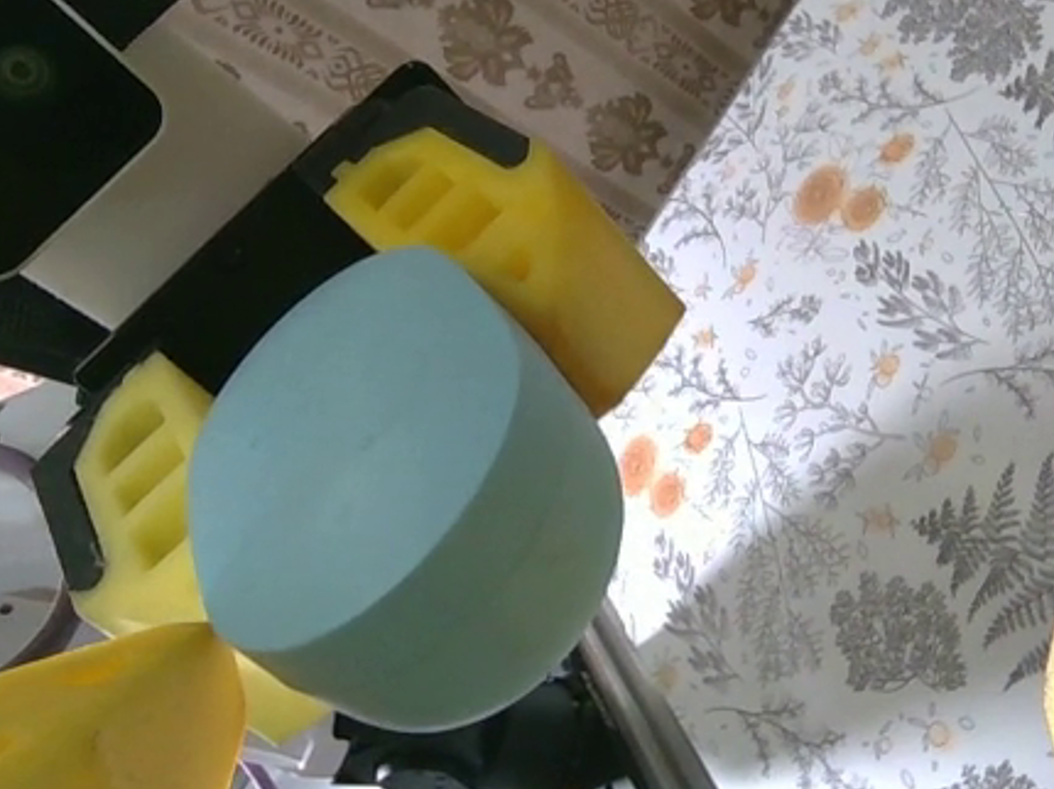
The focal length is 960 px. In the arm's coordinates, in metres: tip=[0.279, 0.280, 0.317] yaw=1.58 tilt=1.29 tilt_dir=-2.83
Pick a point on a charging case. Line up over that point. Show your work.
Charging case: pixel (405, 481)
Where the gripper would land: (644, 662)
Error right in the picture ≈ 0.001 m
Error up in the picture ≈ 0.008 m
Picture right, in the arm's axes = (cos(yaw), sin(yaw)) = (cos(1.58), sin(1.58)) = (-0.009, 1.000)
Picture up, in the arm's axes = (-sin(yaw), cos(yaw)) = (-1.000, -0.009)
Move = error right × picture right + error up × picture up = 0.001 × (-0.009, 1.000) + 0.008 × (-1.000, -0.009) = (-0.008, 0.001) m
Target = tip + move = (0.279, 0.280) + (-0.008, 0.001) = (0.271, 0.281) m
Length of the move = √((-0.008)² + 0.001²) = 0.008 m
Lined up before the move (within 0.02 m)? 0.008 < 0.02, so yes
